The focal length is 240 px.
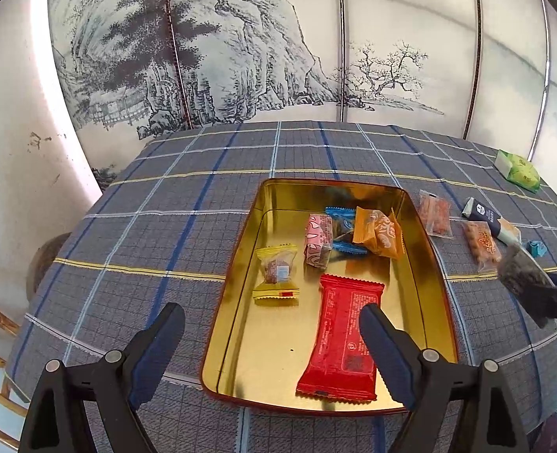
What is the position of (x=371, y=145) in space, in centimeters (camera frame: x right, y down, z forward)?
(20.4, -17.9, 48.4)

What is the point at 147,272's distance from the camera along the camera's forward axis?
9.77 inches

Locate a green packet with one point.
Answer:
(519, 169)

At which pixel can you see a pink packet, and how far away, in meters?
(318, 240), 0.231 meters

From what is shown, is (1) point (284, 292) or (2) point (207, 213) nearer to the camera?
(1) point (284, 292)

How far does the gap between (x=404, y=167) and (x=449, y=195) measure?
0.341ft

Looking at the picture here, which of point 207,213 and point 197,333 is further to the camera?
point 207,213

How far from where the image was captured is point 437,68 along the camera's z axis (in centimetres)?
53.7

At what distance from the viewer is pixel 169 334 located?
0.281 feet

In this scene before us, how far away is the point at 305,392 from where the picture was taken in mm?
144

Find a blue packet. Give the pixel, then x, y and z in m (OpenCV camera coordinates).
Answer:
[343,218], at (0.073, -0.009, 0.267)

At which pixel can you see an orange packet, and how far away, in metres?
[378,232], 0.235 metres

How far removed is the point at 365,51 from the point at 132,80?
732 millimetres

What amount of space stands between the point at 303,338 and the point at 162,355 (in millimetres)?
139

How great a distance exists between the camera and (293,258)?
234 millimetres

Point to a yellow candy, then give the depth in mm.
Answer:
[277, 276], 212 mm

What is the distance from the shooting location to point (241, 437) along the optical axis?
0.126 m

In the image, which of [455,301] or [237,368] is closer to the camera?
[237,368]

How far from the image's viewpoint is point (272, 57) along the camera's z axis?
1.920ft

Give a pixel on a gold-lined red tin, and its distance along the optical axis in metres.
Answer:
[235,271], 0.198 metres

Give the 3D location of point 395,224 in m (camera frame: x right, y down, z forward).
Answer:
(0.126, -0.003, 0.239)

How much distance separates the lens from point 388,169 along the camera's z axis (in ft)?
1.312

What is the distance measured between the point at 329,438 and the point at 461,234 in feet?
0.999
